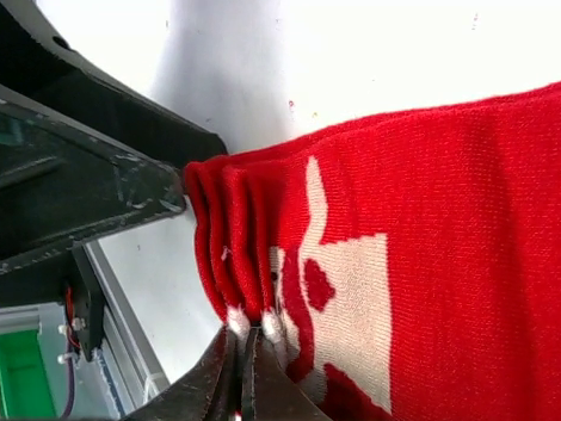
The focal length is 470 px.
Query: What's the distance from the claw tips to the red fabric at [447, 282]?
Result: 7.4 cm
